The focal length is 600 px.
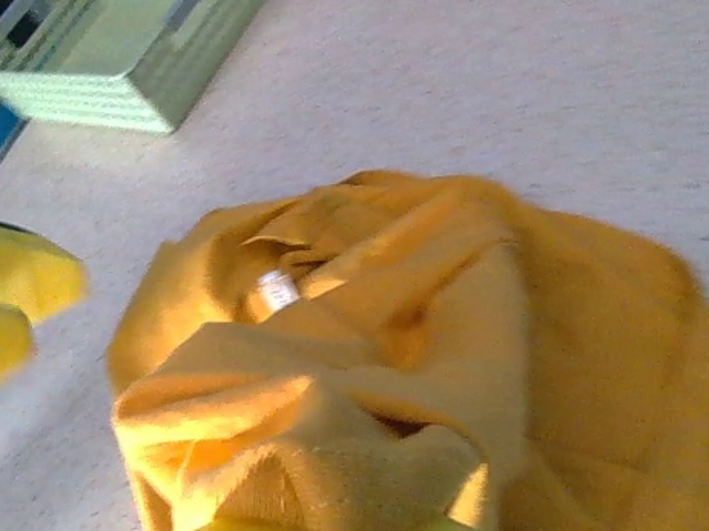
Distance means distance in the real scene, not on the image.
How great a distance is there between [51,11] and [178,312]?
561 millimetres

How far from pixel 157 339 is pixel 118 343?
3.6 centimetres

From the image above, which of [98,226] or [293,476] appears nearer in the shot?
[293,476]

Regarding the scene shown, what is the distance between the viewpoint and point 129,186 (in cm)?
56.6

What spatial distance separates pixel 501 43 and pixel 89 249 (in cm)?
39.7

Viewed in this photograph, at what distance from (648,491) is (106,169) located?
1.757 ft

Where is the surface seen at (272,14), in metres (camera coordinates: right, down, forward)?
(-0.086, -0.262, 0.633)

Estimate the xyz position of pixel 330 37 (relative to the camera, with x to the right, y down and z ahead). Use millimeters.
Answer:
(-23, -215, 576)

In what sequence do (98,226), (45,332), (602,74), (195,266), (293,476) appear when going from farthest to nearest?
1. (98,226)
2. (45,332)
3. (602,74)
4. (195,266)
5. (293,476)

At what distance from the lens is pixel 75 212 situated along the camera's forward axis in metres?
0.576

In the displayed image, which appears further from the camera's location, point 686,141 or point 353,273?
point 686,141

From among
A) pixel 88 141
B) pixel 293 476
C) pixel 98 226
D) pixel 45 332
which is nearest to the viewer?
pixel 293 476

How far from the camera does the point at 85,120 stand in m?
0.640

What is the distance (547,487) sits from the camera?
29.7 centimetres

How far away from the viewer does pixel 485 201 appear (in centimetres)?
35.8

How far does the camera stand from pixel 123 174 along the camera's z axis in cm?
58.1

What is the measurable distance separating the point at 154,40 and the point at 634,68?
38.9cm

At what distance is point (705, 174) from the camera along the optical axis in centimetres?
37.2

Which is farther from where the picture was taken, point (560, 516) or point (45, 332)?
point (45, 332)

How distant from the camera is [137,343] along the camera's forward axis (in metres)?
0.383

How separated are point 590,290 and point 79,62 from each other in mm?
660

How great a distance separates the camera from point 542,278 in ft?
1.178

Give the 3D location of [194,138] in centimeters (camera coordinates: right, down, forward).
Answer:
(-15.3, -12.0, 56.8)
